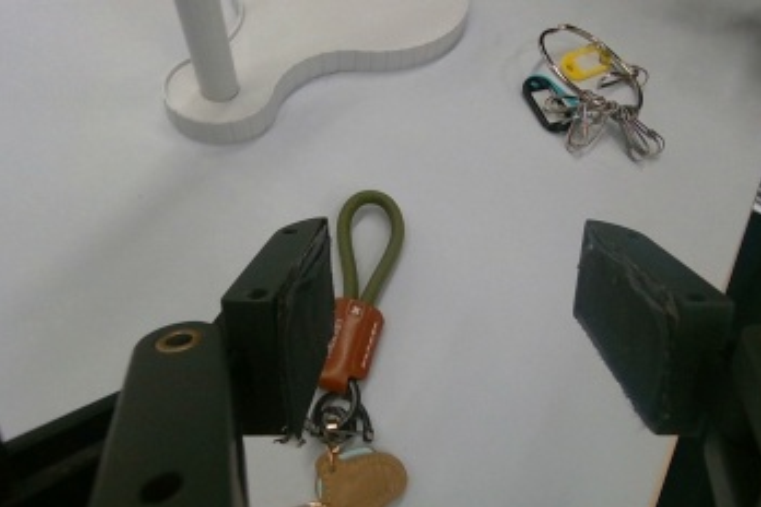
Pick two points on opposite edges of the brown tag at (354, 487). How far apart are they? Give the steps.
Physical size ≈ 3.3 cm
Edge pixels: (320, 487), (405, 487)
Size in the image = 405 - 320 = 85 px
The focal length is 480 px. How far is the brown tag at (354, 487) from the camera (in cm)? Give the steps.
Depth = focal length * physical size / size in the image = 480 * 3.3 / 85 = 18.6 cm
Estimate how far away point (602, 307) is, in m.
0.098
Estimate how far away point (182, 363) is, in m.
0.068
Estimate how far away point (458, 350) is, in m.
0.223
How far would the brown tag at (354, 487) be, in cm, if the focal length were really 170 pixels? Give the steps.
Depth = focal length * physical size / size in the image = 170 * 3.3 / 85 = 6.6 cm
